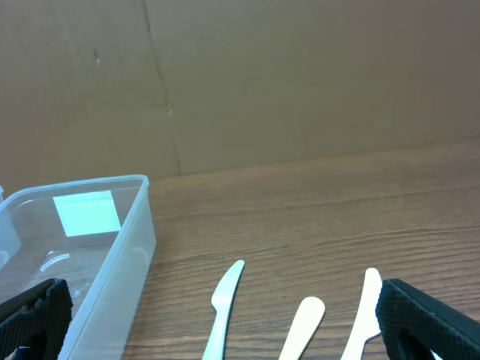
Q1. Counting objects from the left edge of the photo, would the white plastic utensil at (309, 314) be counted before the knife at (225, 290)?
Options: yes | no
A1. no

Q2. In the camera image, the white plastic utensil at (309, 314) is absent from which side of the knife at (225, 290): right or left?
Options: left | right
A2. left

